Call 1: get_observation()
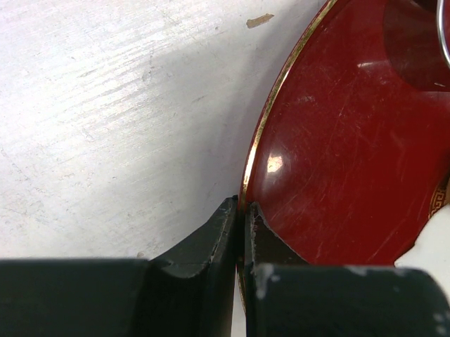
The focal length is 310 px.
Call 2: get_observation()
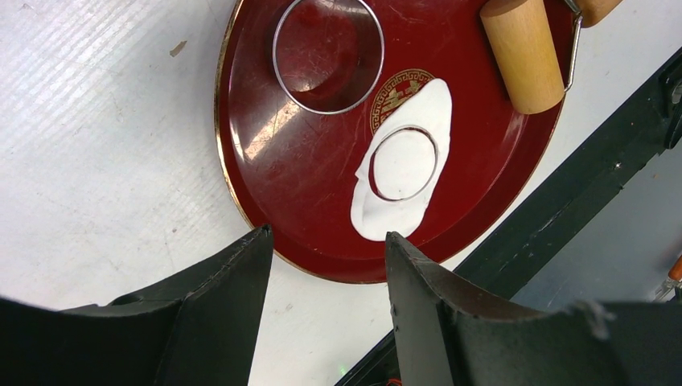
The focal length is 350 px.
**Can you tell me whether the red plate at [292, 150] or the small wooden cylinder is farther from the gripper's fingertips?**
the small wooden cylinder

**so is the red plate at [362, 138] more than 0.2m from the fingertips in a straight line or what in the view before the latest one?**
nope

